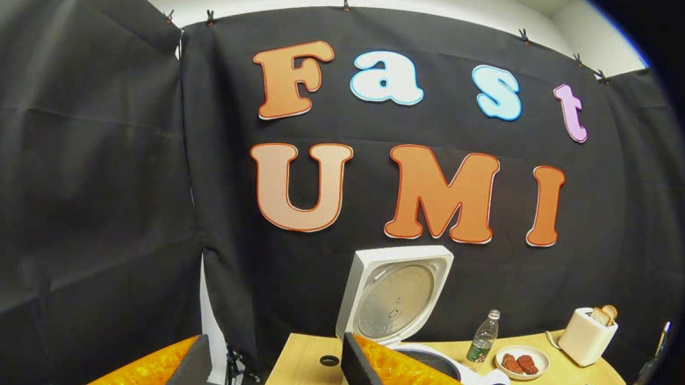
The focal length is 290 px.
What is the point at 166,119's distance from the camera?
0.768m

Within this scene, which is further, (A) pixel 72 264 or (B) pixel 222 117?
(B) pixel 222 117

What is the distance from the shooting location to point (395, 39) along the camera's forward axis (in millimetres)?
853

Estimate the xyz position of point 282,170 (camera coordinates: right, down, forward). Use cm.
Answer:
(-18.6, -7.8, 86.2)

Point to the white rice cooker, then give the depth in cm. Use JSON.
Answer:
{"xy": [395, 301], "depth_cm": 49.3}

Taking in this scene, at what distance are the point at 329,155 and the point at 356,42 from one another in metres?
0.482

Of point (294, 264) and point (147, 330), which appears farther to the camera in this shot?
point (294, 264)

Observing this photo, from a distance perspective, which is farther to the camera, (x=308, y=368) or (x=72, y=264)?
(x=308, y=368)

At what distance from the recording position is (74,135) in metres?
0.382

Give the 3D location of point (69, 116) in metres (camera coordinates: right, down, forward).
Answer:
(-0.559, -0.219, 0.367)

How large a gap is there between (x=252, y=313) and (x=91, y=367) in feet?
2.333

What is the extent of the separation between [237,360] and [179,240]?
0.720m

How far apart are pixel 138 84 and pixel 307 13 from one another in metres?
0.686

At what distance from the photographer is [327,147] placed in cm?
84.6

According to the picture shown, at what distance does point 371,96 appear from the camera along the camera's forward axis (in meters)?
0.847

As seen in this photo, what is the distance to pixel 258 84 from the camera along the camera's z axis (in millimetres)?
873

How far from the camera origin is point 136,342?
0.459 meters

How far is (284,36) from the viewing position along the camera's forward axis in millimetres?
878
